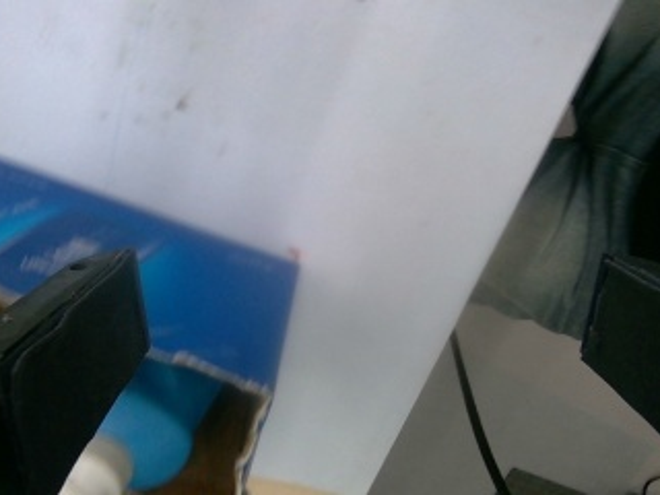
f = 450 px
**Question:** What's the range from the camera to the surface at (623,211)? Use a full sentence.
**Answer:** The estimated depth of the surface at (623,211) from the camera is 442mm.

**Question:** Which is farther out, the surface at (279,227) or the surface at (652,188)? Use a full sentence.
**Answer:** Depth comparison of the surface at (279,227) and the surface at (652,188): the farther is the surface at (652,188).

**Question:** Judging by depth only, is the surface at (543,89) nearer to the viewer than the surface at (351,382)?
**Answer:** yes

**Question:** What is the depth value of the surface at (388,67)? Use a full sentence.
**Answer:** In this image, the depth of the surface at (388,67) is roughly 309mm.

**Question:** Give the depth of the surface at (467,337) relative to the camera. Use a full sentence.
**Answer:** From where the picture was taken, the surface at (467,337) is about 1121mm away.

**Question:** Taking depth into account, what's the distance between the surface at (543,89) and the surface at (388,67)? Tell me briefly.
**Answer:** Straight-line distance, the surface at (543,89) to the surface at (388,67): 110mm.

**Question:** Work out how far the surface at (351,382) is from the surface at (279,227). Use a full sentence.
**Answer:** Going straight from the surface at (351,382) to the surface at (279,227) covers 151mm.

